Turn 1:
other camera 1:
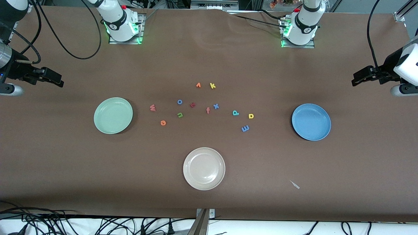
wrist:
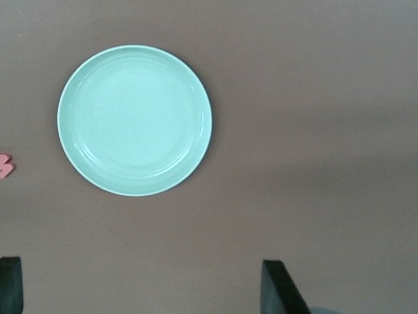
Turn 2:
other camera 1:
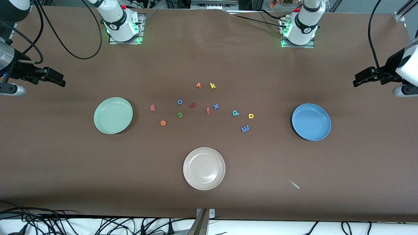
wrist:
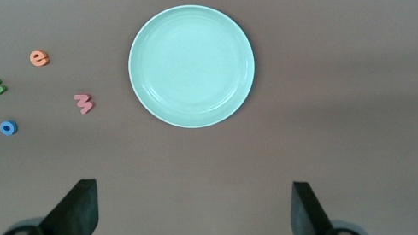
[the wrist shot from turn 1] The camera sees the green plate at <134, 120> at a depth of 54 centimeters.
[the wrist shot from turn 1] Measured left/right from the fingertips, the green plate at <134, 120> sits 3 centimeters left.
